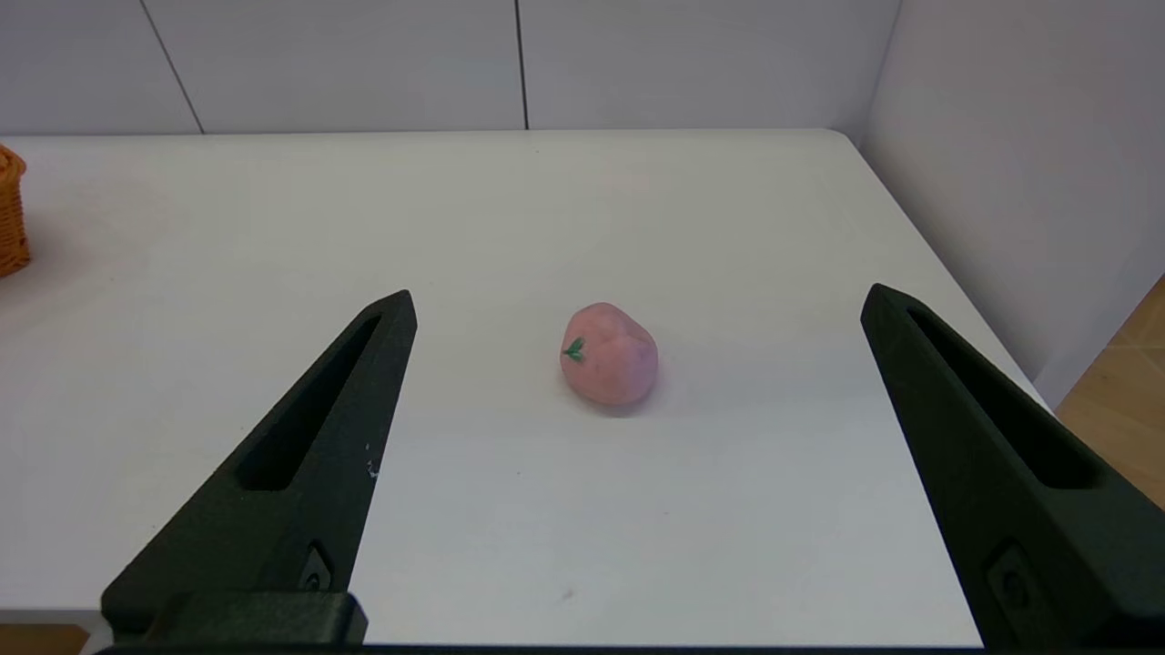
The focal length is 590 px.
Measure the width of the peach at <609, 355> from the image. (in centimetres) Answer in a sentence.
The span of the peach at <609, 355> from edge to edge is 5.6 cm.

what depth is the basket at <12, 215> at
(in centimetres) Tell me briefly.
The camera depth at the basket at <12, 215> is 45.1 cm.

